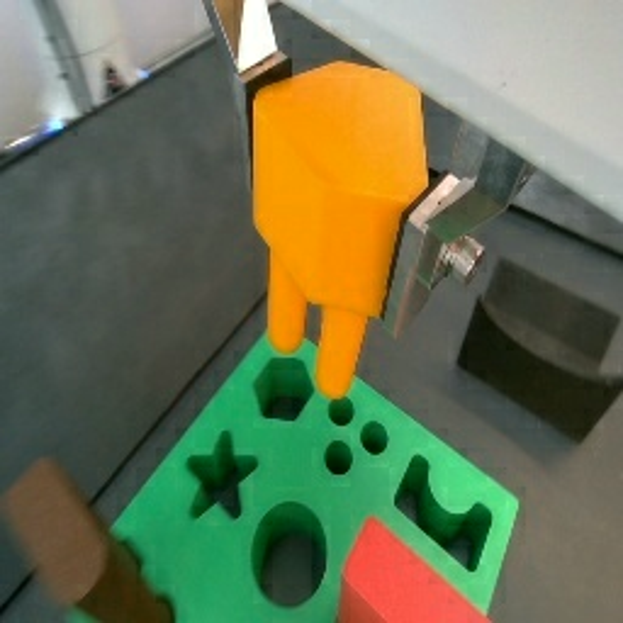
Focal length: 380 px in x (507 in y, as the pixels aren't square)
board visible?
Answer: Yes.
